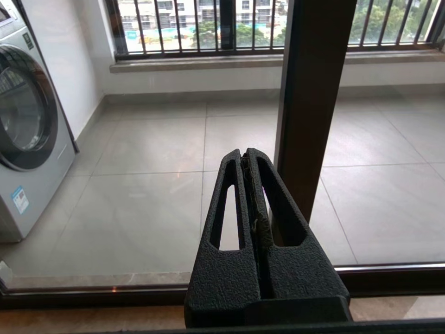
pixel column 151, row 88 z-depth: 2.2 m
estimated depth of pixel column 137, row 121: 2.0 m
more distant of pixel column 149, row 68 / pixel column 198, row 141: pixel column 149, row 68
